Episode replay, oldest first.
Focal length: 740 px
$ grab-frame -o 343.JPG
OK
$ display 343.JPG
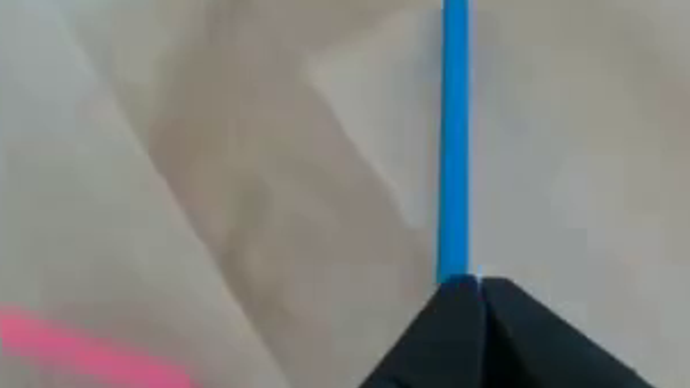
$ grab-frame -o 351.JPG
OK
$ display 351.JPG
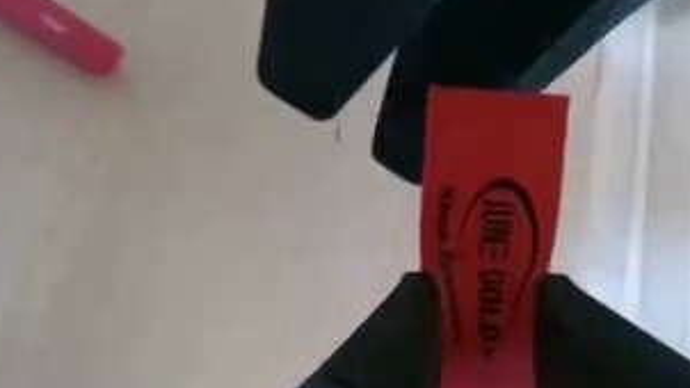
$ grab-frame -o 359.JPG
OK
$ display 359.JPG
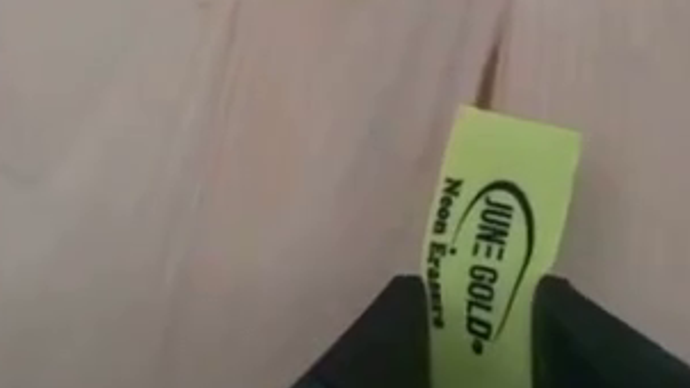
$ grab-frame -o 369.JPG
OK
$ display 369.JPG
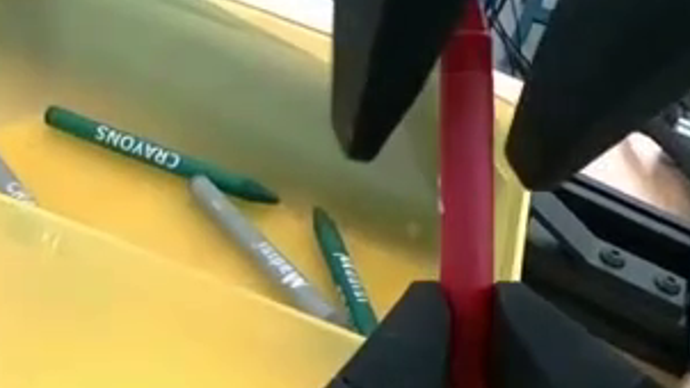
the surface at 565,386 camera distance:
72 millimetres
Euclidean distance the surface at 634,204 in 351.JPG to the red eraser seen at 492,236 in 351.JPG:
220 millimetres
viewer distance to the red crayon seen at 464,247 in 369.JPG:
107 millimetres
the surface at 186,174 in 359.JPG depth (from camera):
113 millimetres
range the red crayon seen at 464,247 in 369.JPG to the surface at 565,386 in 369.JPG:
37 millimetres
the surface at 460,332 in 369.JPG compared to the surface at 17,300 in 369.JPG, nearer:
the surface at 460,332 in 369.JPG
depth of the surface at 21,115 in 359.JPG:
116 millimetres
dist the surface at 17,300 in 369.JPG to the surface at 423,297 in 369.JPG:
103 millimetres
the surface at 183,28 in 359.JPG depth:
119 millimetres
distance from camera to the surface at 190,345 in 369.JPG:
155 millimetres
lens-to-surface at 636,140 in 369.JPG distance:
396 millimetres
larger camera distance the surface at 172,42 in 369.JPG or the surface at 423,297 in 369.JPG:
the surface at 172,42 in 369.JPG
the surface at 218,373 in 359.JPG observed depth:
106 millimetres
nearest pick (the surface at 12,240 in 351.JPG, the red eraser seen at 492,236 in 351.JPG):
the red eraser seen at 492,236 in 351.JPG
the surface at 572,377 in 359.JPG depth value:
81 millimetres
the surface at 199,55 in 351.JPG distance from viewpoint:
177 millimetres
